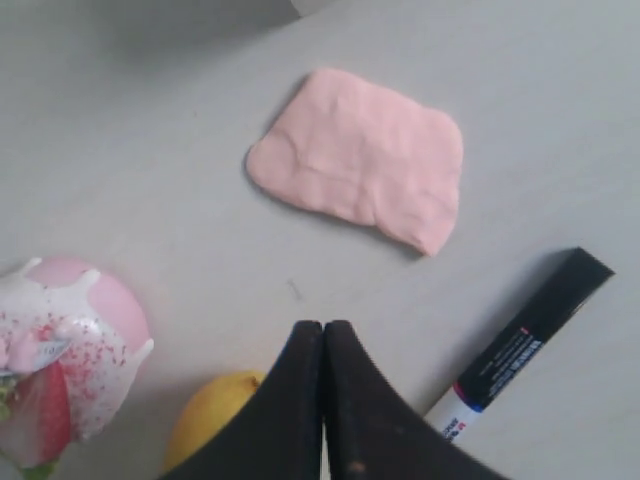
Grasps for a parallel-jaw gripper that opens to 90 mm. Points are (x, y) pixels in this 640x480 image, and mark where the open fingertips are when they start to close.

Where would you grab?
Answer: [[474, 316], [542, 362]]

